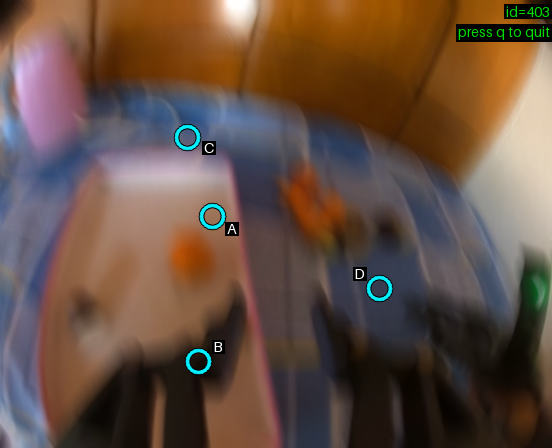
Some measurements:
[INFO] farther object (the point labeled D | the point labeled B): The point labeled D
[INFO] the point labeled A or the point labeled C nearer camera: The point labeled A
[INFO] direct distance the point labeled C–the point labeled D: 36.1 cm
